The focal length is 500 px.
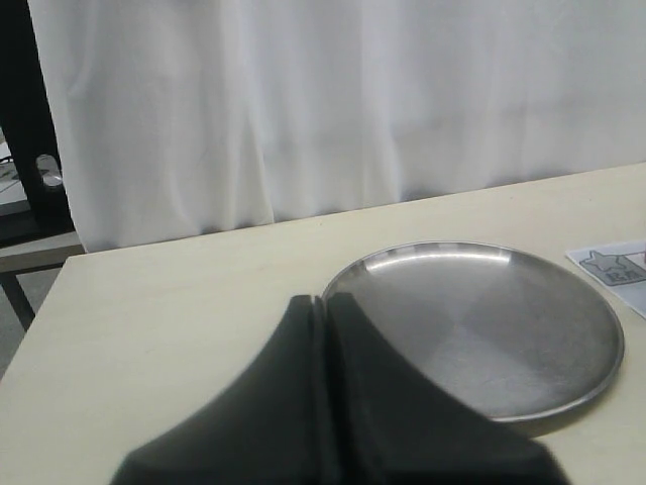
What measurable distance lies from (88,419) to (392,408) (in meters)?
0.395

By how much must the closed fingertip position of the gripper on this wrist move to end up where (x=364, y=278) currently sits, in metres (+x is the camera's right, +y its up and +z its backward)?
(0.044, -0.029, -0.402)

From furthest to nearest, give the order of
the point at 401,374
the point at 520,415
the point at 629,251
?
the point at 629,251 → the point at 520,415 → the point at 401,374

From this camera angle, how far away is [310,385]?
0.253 ft

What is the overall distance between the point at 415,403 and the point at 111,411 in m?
0.392

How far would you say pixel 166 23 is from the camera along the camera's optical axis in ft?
1.856

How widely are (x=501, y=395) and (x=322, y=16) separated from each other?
45.4 cm

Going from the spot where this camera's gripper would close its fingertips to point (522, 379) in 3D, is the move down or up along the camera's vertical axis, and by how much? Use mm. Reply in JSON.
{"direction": "down", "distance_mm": 88}

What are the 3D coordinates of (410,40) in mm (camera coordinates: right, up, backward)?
(113, 226, -632)

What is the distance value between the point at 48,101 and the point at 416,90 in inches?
17.82

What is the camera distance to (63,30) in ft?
1.822

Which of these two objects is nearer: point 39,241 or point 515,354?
point 515,354

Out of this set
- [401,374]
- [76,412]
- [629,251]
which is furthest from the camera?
[629,251]

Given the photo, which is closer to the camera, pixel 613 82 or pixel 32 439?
pixel 32 439

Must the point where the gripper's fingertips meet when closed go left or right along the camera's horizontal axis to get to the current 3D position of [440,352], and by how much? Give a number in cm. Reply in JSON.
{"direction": "right", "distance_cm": 9.7}

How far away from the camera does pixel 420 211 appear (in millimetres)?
689

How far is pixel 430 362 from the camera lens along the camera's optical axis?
15.79 inches

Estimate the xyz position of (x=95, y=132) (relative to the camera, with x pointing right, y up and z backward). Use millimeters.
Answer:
(-273, 105, -605)

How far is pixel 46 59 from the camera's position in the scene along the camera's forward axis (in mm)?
562

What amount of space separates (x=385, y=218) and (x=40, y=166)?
49.0cm

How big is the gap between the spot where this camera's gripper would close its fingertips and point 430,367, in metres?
0.302

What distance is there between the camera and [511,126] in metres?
0.710

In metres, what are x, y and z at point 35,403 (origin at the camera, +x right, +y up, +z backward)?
(-0.234, -0.150, -0.412)

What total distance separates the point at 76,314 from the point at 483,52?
58.1cm

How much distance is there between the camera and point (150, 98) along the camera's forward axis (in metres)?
0.596

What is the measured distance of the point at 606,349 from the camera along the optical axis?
39.8cm

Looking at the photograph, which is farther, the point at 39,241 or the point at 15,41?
the point at 39,241
